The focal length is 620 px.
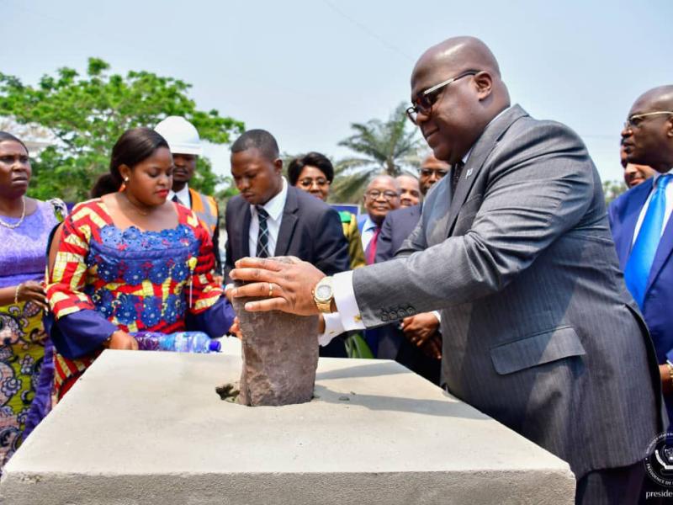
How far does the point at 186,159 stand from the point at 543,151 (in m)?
3.28

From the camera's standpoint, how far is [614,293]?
1.85 meters

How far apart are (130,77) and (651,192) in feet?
51.5

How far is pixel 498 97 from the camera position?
205cm

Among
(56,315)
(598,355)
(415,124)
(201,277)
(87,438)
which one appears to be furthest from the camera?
(201,277)

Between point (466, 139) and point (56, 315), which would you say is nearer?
point (466, 139)

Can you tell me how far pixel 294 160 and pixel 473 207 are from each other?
3697 millimetres

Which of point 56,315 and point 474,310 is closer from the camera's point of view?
point 474,310

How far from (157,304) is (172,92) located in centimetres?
1470

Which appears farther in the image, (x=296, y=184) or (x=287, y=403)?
(x=296, y=184)

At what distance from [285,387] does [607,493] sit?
101 centimetres

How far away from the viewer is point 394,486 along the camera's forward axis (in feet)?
4.72

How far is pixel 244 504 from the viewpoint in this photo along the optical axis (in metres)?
1.40

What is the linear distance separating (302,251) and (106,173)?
1.23m

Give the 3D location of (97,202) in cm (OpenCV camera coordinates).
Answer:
(-114, -24, 297)

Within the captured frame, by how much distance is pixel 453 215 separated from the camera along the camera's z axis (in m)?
2.00

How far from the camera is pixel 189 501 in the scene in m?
1.38

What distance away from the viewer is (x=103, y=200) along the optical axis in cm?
301

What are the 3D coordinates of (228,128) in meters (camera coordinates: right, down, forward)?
(-3.01, -3.45, 17.36)

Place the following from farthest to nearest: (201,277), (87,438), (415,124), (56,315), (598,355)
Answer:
(201,277) → (56,315) → (415,124) → (598,355) → (87,438)

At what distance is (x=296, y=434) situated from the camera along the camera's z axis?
165cm

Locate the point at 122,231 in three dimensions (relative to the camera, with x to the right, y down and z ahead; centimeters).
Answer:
(-100, -10, 292)

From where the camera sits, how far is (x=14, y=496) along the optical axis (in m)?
1.33
